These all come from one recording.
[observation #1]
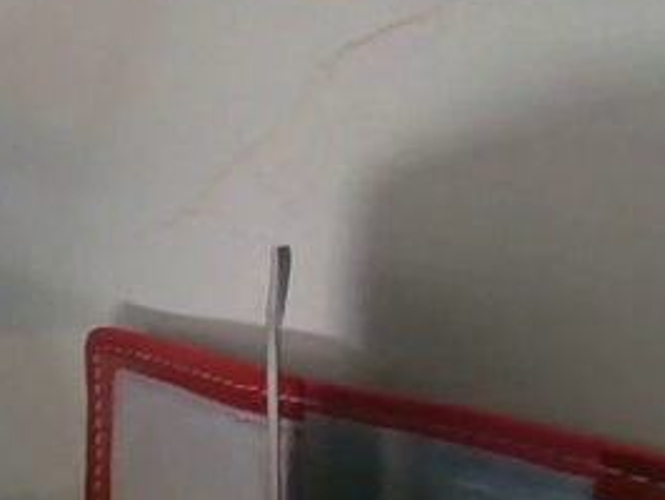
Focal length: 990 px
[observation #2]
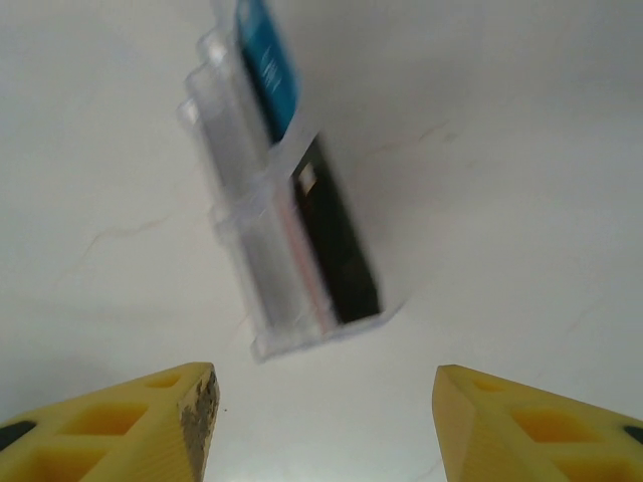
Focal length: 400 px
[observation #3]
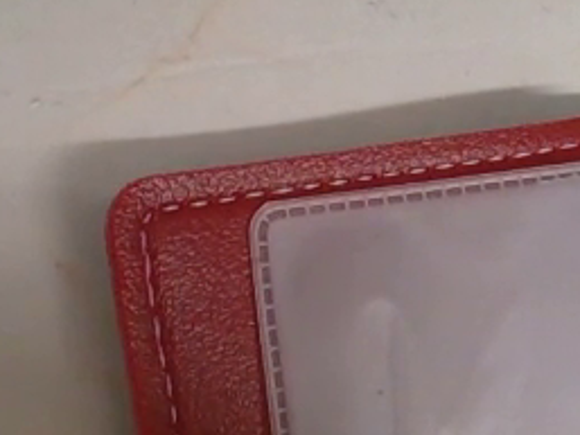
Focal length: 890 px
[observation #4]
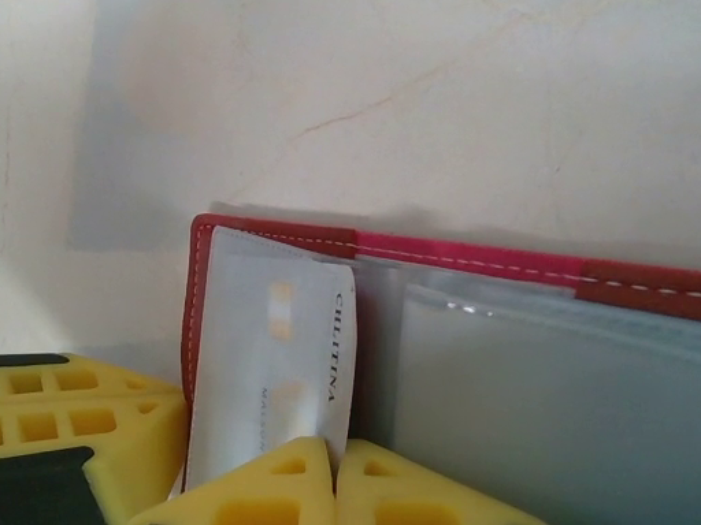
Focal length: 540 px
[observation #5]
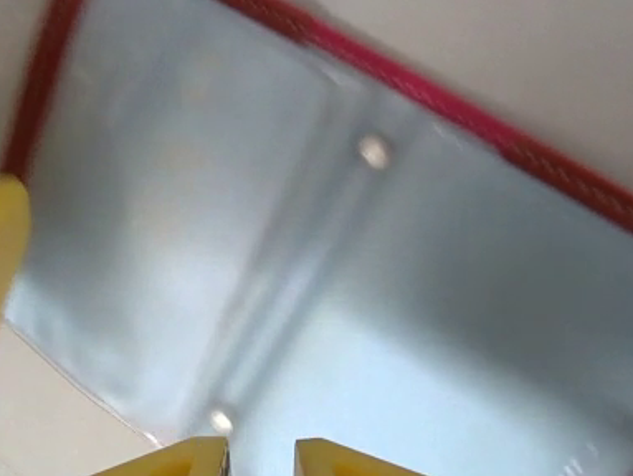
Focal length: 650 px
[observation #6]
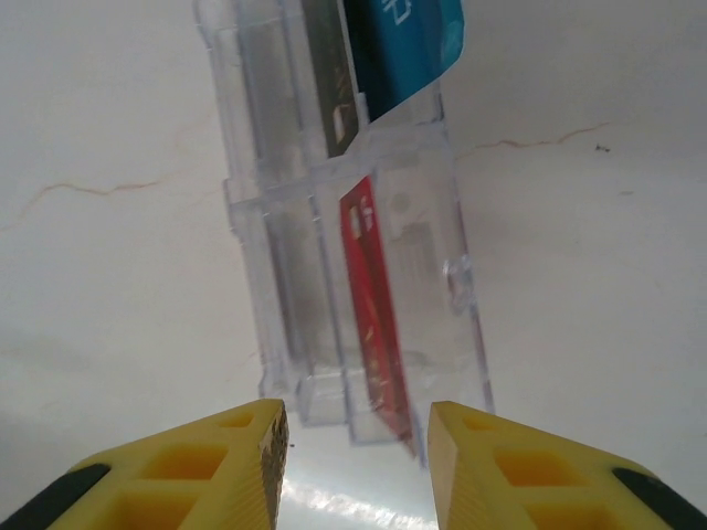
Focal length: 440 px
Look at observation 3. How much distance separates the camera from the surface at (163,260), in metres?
0.088 meters

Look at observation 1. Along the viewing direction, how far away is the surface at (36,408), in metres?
0.198 meters

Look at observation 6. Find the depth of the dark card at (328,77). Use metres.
0.157 meters

